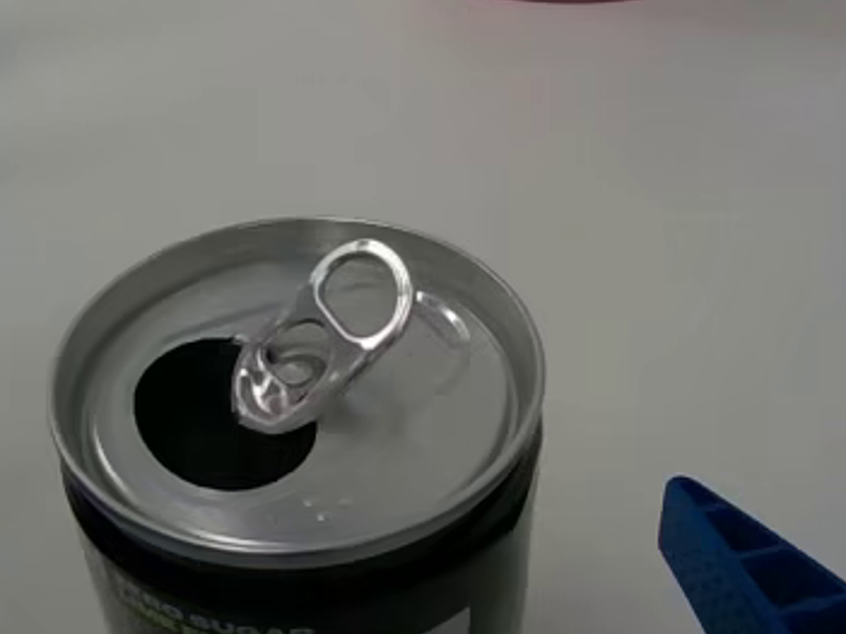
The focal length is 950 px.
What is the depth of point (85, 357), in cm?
10.4
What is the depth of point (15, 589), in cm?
19.9
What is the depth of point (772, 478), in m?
0.211
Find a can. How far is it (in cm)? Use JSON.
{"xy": [304, 521], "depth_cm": 8.4}
